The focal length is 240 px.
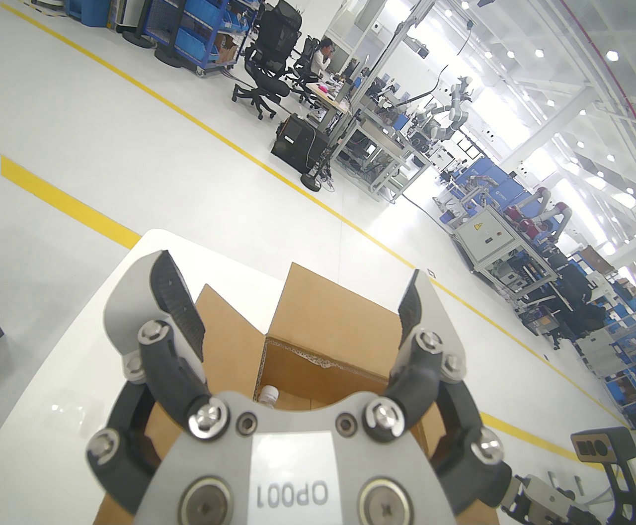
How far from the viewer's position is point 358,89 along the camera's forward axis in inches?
130.61

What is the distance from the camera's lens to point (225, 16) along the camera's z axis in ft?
8.66

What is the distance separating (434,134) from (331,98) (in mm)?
2273

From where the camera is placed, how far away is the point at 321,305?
0.39 metres

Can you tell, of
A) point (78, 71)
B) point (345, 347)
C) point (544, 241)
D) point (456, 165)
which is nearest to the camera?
point (345, 347)

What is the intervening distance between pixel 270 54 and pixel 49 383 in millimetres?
3822

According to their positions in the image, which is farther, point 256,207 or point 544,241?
point 544,241

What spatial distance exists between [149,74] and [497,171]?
6.53 metres

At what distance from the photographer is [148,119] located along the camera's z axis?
1881 millimetres

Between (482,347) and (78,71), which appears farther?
(482,347)

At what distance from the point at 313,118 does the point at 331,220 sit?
7.633 ft

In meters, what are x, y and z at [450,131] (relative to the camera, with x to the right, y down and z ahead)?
(2.483, -2.150, 3.853)

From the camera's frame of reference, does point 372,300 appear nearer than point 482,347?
Yes

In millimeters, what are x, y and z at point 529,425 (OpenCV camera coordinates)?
(2285, 1661, 2175)

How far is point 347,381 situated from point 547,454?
331.2 cm

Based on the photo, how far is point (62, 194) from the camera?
3.762 feet

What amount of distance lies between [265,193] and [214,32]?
2101mm

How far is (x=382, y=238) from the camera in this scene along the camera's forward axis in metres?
2.96

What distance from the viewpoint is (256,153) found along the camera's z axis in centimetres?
251.0

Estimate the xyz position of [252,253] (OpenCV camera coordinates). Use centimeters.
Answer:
(-34.6, -4.4, 163.1)

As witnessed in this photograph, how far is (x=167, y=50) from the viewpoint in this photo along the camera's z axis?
8.559 feet

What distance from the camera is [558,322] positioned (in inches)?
162.23

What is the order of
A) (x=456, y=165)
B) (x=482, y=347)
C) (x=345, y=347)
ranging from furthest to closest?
(x=456, y=165), (x=482, y=347), (x=345, y=347)
